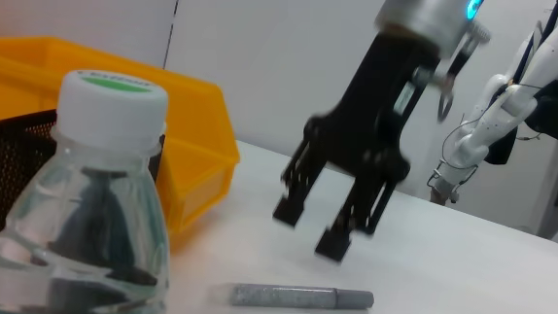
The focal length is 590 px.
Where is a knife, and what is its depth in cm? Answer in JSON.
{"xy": [300, 296], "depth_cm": 43.0}
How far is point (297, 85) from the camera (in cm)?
82.6
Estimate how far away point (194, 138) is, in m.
0.546
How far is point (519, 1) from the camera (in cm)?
225.0
